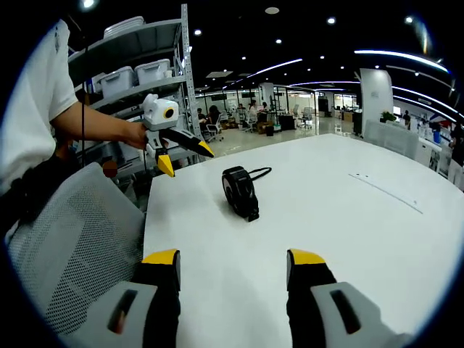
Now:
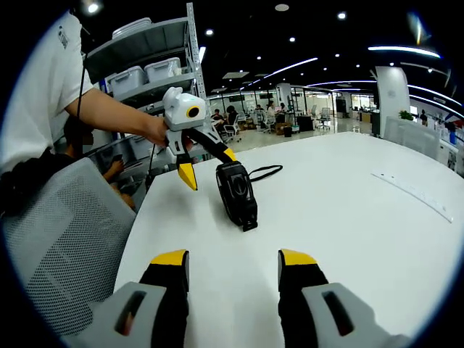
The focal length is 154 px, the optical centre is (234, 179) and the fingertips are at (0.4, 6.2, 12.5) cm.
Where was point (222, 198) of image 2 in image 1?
[228, 196]
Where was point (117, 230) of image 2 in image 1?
[129, 232]
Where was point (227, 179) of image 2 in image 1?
[235, 181]
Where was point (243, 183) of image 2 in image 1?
[248, 184]
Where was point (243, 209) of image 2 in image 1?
[248, 204]
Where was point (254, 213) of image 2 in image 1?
[255, 207]
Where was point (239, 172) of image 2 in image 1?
[244, 176]
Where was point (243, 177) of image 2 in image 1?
[247, 180]
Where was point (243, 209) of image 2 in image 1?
[248, 205]
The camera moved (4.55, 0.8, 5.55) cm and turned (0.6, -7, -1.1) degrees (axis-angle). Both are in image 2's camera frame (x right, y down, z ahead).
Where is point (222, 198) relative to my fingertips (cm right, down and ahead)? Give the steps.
Match in image 1: (228, 196)
Lens distortion: small
With the camera's turn undone = (228, 196) rotated by (-0.6, 7, 1.1) degrees = (247, 198)
Parallax in x = 247 - 222 = 25 px
Pixels from centre = 247 - 234 = 13 px
Depth = (focal length × move right - pixels from centre × move ahead) / parallax = (154 × 4.55 - 13 × 5.55) / 25 = (700.7 - 72.15) / 25 = 628.55 / 25 = 25.1 cm
Right of the camera = (x - centre x) × depth / focal length = (222 - 234) × 25.1 / 154 = -2.0 cm
Down from the camera = (y - centre y) × depth / focal length = (198 - 179) × 25.1 / 154 = 3.1 cm
From the fingertips = (right, down, depth) - fingertips = (-2.0, 3.1, 25.1) - (0.4, 6.2, 12.5) = (-2.4, -3.1, 12.6) cm
If I closed now, would that point be between the fingertips? no
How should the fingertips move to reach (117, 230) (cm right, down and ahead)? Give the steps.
Match in image 1: (129, 232)
Lens distortion: too large to triangulate
Depth ≈ 23.2 cm
Right of the camera ≈ -23.8 cm
Down from the camera ≈ 10.4 cm
From the fingertips = (right, down, depth) - fingertips = (-23.8, 10.4, 23.2) - (0.4, 6.2, 12.5) = (-24.2, 4.2, 10.7) cm
If I closed now, would that point be between the fingertips? no
